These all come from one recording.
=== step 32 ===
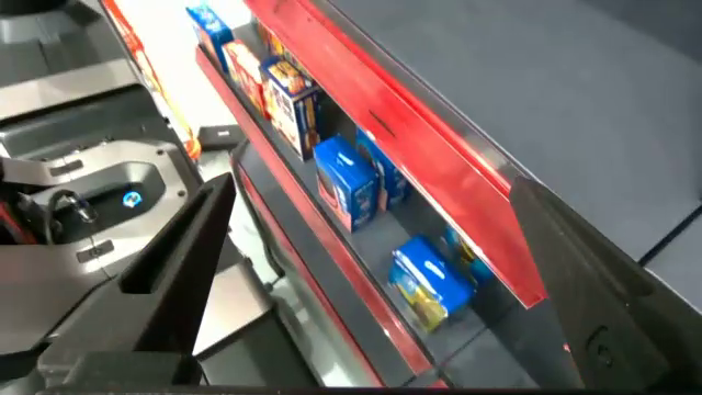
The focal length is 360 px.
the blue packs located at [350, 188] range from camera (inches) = 19.7
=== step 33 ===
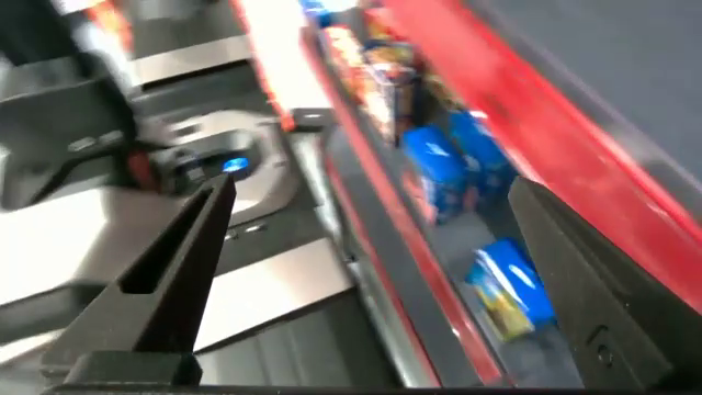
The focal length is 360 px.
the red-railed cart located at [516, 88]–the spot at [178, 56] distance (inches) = 17.3
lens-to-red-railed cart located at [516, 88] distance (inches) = 7.6
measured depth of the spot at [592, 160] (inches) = 6.4
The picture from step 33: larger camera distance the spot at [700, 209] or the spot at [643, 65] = spot at [643, 65]
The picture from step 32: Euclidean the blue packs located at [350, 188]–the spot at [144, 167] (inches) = 9.9
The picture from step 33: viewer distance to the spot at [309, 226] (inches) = 12.2
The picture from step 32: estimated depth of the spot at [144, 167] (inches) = 13.9
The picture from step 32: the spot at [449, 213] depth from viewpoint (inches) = 7.9
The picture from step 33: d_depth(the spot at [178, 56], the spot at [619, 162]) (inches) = 12.5
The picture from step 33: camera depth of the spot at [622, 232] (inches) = 6.2
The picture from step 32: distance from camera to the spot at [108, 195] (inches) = 13.8
